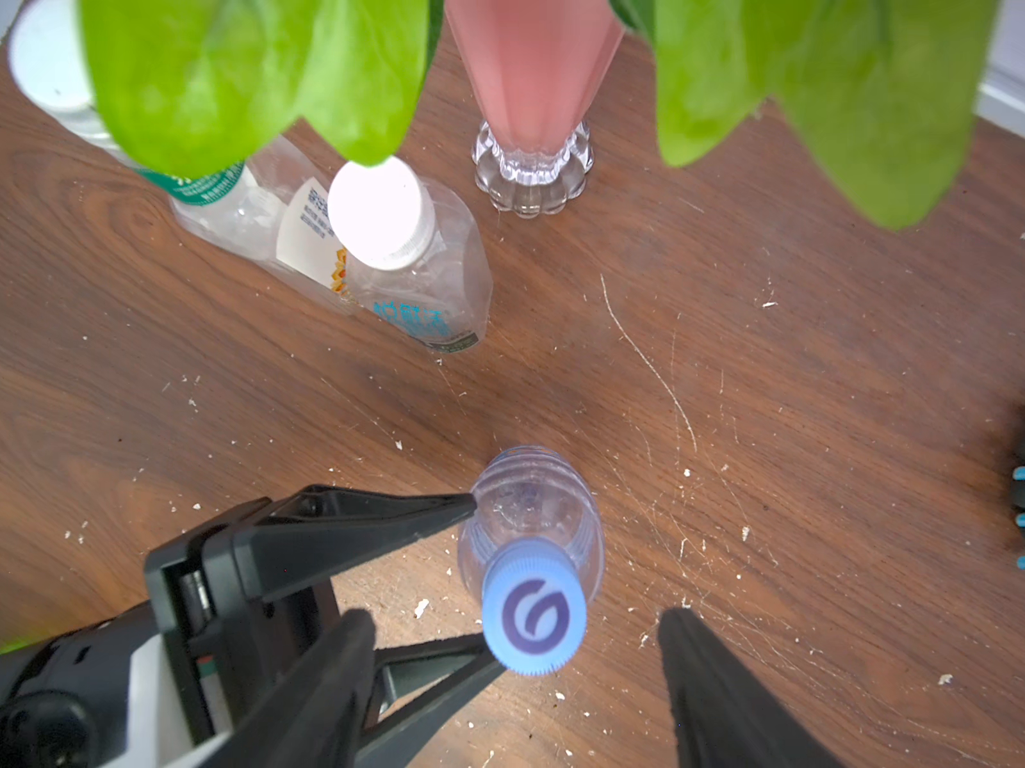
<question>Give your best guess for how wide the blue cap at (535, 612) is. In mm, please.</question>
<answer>31 mm</answer>
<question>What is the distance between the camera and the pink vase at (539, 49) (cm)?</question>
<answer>17.8 cm</answer>
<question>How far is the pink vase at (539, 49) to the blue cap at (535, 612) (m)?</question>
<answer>0.199 m</answer>
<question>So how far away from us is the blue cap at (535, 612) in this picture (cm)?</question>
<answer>12.6 cm</answer>
